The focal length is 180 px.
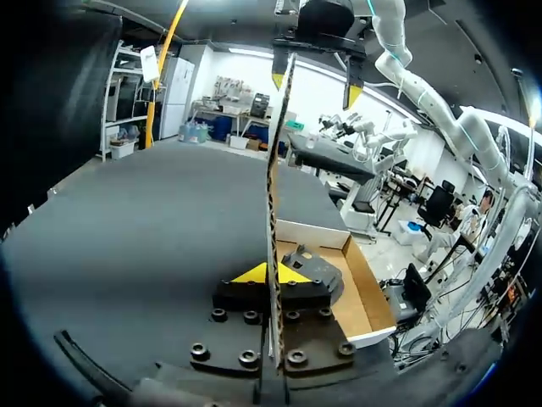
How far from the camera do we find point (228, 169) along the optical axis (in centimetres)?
52.1

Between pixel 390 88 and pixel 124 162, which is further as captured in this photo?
pixel 390 88

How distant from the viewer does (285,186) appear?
1.671 feet

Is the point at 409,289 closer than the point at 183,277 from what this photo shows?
No

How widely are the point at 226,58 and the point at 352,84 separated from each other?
5.372 meters

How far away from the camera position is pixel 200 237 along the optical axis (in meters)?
0.248

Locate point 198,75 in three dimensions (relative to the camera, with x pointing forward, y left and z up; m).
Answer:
(3.546, 1.911, 3.196)

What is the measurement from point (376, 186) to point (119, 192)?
218.2cm

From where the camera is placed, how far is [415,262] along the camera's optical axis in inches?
64.29

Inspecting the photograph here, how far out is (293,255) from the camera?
242 millimetres

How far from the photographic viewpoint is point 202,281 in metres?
0.185

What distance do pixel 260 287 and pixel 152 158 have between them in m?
0.561

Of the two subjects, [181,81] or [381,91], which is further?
[381,91]

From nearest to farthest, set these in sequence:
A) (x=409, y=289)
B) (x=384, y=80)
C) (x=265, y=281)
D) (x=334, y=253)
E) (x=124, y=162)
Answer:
(x=265, y=281)
(x=334, y=253)
(x=124, y=162)
(x=409, y=289)
(x=384, y=80)

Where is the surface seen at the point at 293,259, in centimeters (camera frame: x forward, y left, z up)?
(23.6, -2.9, -8.3)

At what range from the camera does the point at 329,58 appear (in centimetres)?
340.3

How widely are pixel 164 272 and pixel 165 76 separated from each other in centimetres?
433.2

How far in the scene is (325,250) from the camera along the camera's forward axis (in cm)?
29.5

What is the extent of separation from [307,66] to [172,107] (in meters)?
3.493

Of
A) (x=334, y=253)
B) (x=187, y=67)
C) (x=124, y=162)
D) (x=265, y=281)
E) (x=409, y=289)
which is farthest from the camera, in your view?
(x=187, y=67)

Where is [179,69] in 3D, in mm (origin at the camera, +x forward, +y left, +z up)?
(2804, 2057, 2898)

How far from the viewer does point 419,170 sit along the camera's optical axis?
420.4cm

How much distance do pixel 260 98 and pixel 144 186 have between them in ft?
14.117
